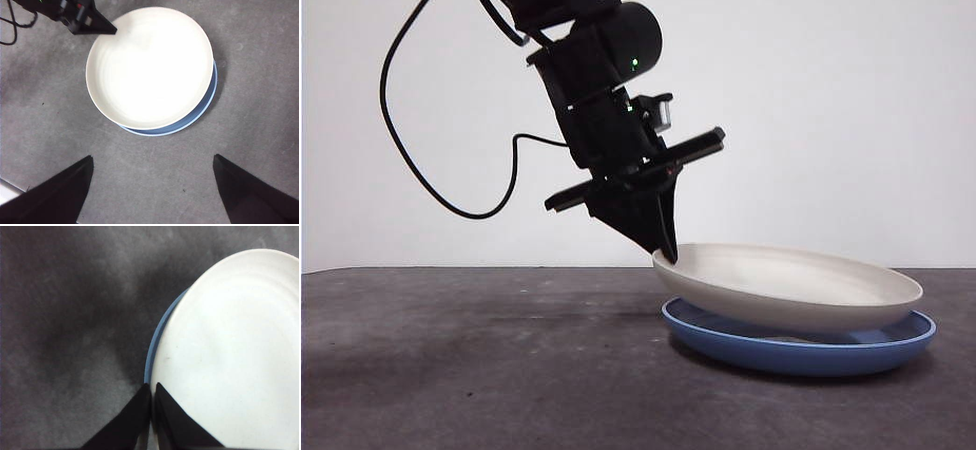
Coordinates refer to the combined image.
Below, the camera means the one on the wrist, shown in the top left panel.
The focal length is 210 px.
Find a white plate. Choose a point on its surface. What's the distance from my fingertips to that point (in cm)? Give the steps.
Where the fingertips would meet: at (155, 161), depth ≈ 12.3 cm
White plate: at (150, 65), depth ≈ 36.7 cm
Forward = object depth - fingertip depth = 36.7 - 12.3 = 24.4 cm
Right of the fingertips ≈ -0.6 cm
Down from the fingertips ≈ -11.0 cm
Distance = √(forward² + right² + down²) = √(24.4² + (-0.6)² + (-11.0)²) = 26.8 cm
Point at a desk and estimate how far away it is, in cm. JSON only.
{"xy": [252, 116], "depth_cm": 32.5}
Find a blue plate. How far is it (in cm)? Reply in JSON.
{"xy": [205, 100], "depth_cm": 32.8}
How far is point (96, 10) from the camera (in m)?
0.322
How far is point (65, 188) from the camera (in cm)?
9.1
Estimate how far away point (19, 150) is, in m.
0.397
